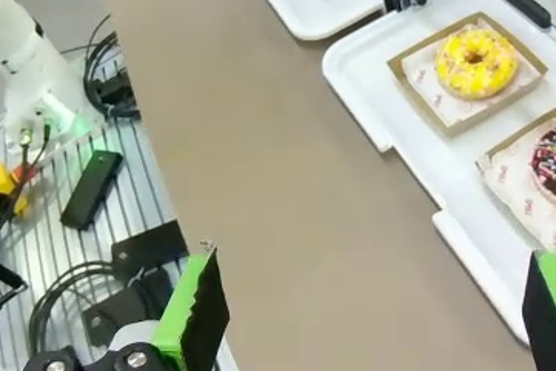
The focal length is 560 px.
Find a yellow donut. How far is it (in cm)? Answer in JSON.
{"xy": [476, 60], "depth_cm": 65.8}
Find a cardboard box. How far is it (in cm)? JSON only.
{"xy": [530, 65], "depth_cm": 62.7}
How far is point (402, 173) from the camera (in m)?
0.603
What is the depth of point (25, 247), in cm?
84.4
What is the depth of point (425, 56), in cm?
67.6
